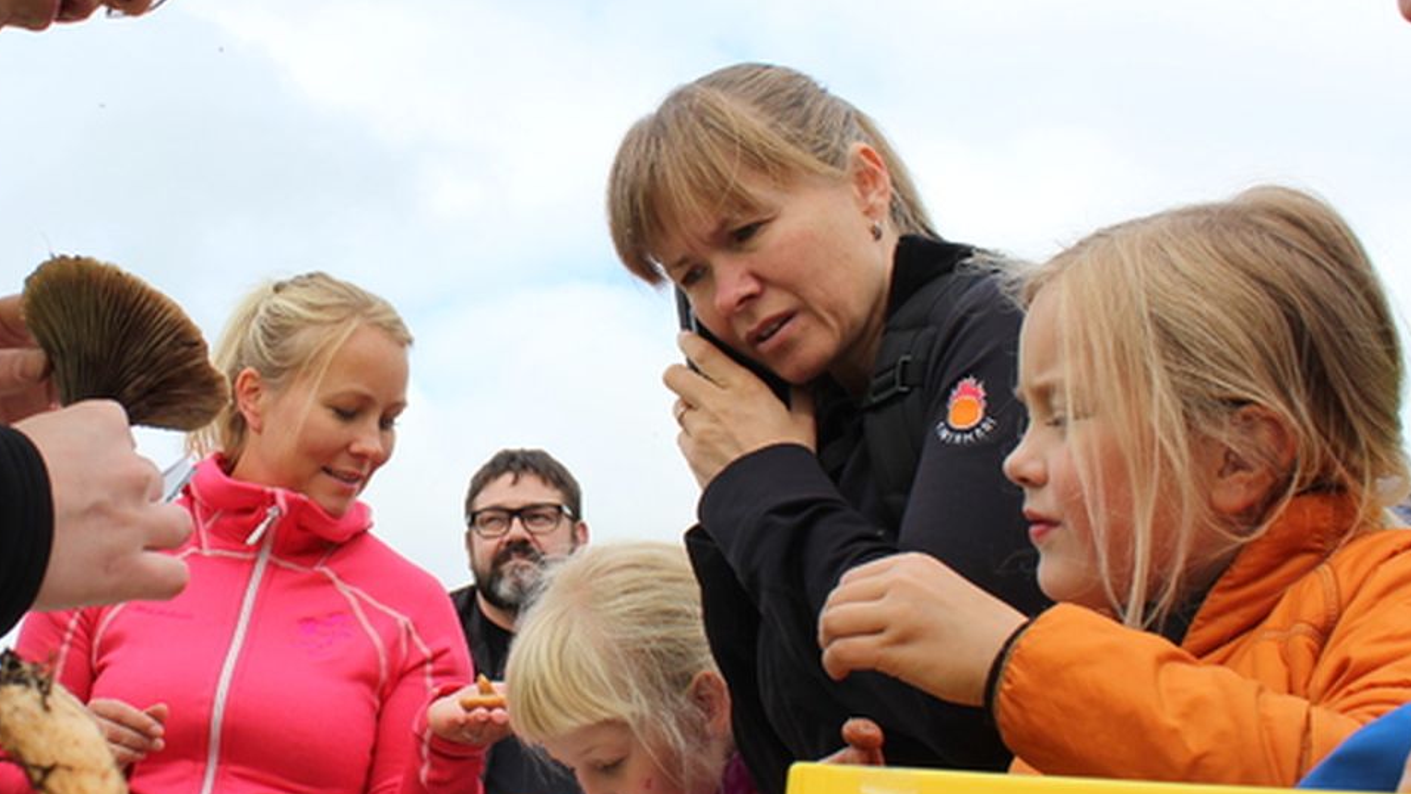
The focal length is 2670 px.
**Question:** Estimate the distance that separates the woman holding mobile phone at pixel (825, 400) and the man wearing glasses at pixel (502, 588). Measure in meters.
**Answer:** 1.39 m.

**Question:** Estimate the camera's range to the woman holding mobile phone at pixel (825, 400). Measure in meters.
**Answer:** 2.01 m.

**Question:** Depth reading at the man wearing glasses at pixel (502, 588)? Measure in meters.
**Answer:** 3.37 m.

**Question:** distance from camera to the point at (842, 357)? Measure in meters.
**Answer:** 1.99 m.

**Question:** distance camera the point at (127, 551)
Measure in meters.
**Answer:** 1.20 m.

**Question:** I'd like to know the distance between the point at (292, 750) and the point at (127, 551). Measure in meters.
**Answer:** 1.21 m.

**Question:** How far from the point at (842, 357) is the point at (375, 602)? Measure in meters.
**Answer:** 0.70 m.

**Question:** What's the z-distance of the point at (375, 602) from the camera? Measure in meters.
**Answer:** 2.56 m.

